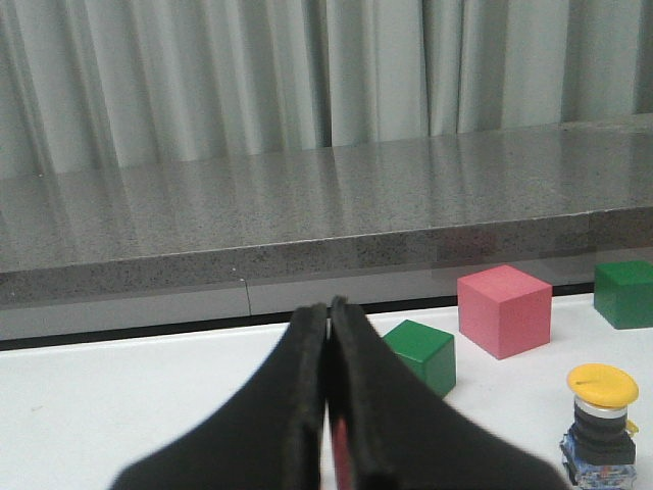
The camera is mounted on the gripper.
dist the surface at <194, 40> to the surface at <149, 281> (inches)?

Around 27.3 inches, point to point.

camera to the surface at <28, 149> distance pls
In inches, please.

Maybe 44.5 inches.

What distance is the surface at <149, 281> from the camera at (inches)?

21.4 inches.

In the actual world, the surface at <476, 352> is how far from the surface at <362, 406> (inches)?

My estimate is 16.8 inches.

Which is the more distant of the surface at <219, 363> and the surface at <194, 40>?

The surface at <194, 40> is the farther one.

